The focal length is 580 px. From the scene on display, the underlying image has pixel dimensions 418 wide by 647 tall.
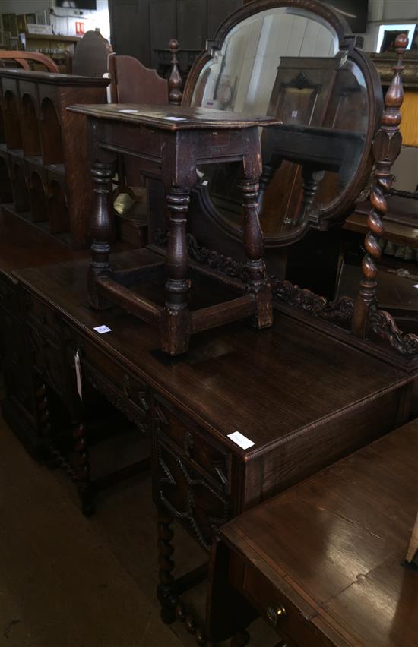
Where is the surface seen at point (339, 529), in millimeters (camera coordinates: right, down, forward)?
(231, 365, 1020)

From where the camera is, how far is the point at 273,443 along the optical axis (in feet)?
3.65

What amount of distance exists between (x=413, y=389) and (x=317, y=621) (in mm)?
684

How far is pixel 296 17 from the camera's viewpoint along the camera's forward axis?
1481 millimetres

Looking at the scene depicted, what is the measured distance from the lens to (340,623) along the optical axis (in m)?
0.84

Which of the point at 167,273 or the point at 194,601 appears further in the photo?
the point at 194,601

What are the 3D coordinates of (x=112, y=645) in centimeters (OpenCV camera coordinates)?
(-28, 94, 168)

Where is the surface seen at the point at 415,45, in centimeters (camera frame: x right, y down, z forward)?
(136, -184, 380)

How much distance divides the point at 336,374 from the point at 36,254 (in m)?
1.46

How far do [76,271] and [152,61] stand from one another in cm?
618

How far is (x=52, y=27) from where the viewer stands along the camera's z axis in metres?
11.4

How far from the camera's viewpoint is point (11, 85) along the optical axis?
8.37ft

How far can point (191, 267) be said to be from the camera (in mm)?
1894

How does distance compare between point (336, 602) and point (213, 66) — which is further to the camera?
point (213, 66)

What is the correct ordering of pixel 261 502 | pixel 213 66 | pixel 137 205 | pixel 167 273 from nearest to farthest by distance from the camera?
1. pixel 261 502
2. pixel 167 273
3. pixel 213 66
4. pixel 137 205

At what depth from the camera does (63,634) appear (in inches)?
67.3

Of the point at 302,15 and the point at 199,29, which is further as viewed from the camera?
the point at 199,29

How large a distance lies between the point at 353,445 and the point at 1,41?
1280cm

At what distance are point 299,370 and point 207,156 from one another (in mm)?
538

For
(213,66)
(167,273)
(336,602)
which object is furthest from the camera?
(213,66)

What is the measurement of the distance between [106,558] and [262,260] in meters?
1.18

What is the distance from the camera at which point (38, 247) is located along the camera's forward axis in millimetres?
2416

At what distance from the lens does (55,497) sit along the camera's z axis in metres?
2.23
